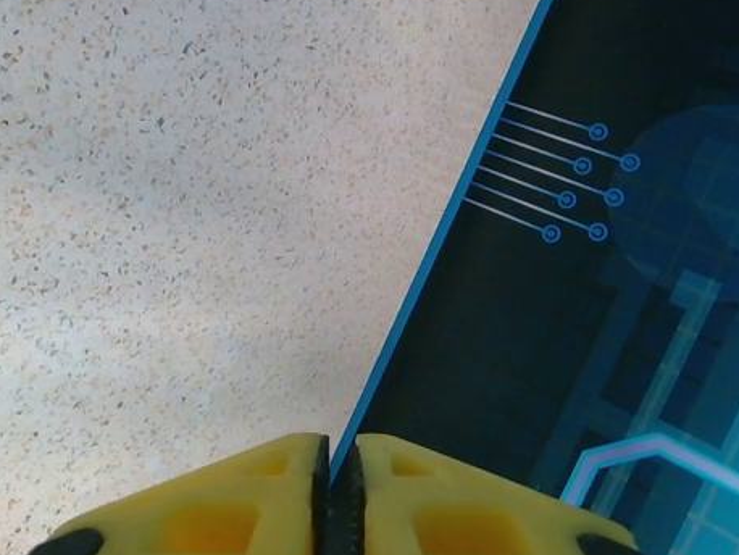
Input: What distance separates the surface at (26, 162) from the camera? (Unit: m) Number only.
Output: 0.205
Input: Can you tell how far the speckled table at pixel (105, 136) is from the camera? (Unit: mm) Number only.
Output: 229
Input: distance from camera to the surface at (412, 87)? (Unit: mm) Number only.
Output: 439
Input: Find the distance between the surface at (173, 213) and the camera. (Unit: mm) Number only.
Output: 281
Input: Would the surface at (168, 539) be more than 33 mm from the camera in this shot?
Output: Yes
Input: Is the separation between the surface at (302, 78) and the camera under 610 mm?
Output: Yes
